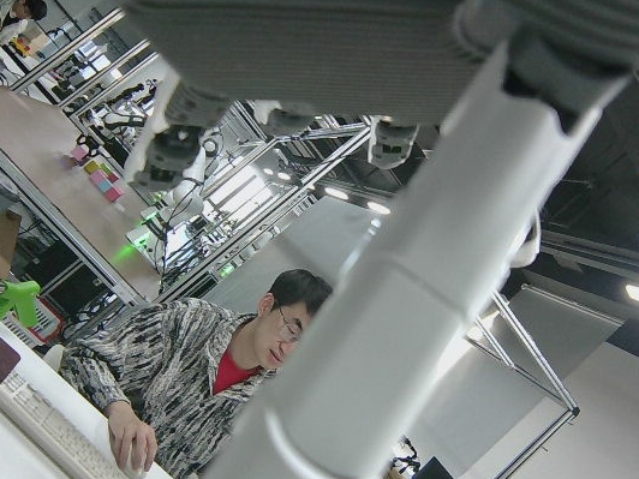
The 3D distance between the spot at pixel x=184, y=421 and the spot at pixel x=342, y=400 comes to 141.4 centimetres.
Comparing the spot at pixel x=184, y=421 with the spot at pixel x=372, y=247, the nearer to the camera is the spot at pixel x=372, y=247.
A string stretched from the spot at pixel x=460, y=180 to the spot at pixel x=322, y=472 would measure 4.2 centimetres.
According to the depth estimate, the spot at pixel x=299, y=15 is 8.2 centimetres from the camera.
